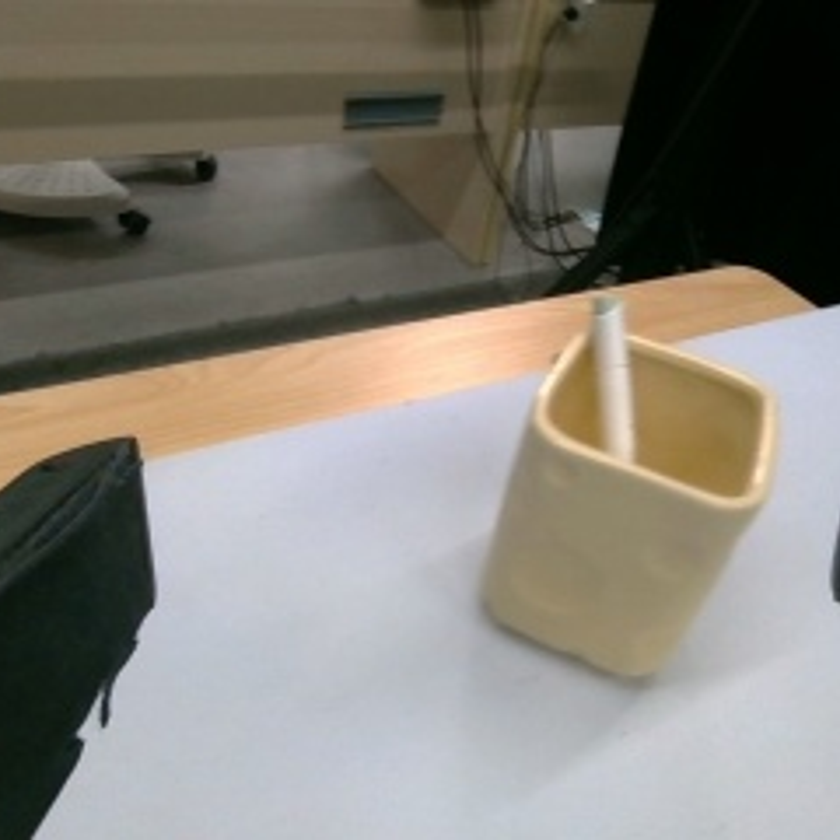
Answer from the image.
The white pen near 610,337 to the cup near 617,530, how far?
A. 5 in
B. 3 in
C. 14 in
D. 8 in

B

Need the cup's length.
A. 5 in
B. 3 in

A

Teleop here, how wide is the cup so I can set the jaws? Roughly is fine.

3 in.

